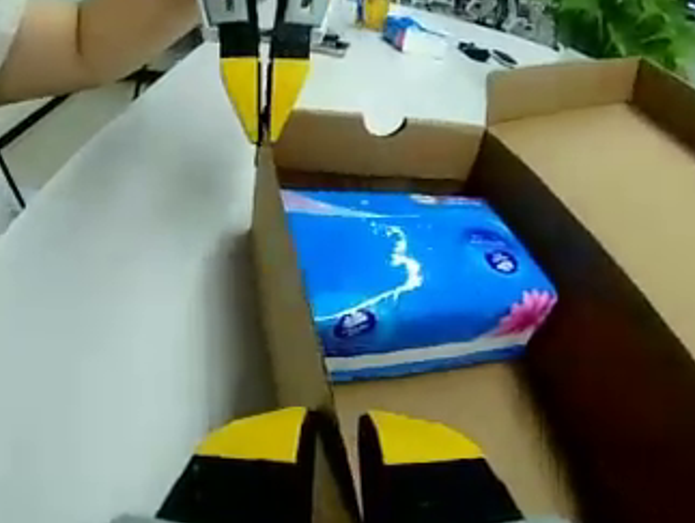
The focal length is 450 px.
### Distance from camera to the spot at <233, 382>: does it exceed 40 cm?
No.

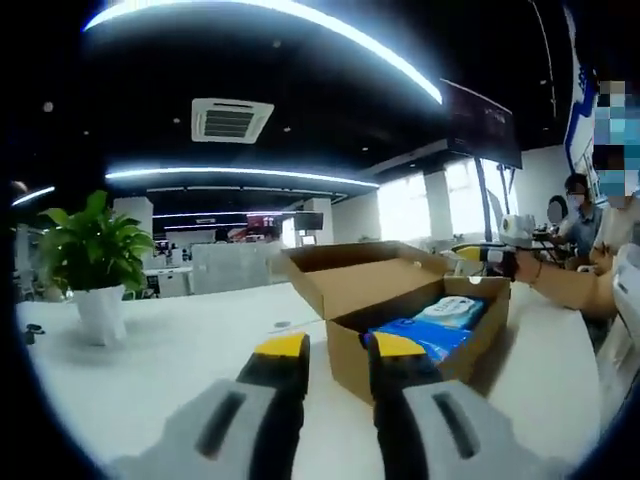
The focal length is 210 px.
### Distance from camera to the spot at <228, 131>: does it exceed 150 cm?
Yes.

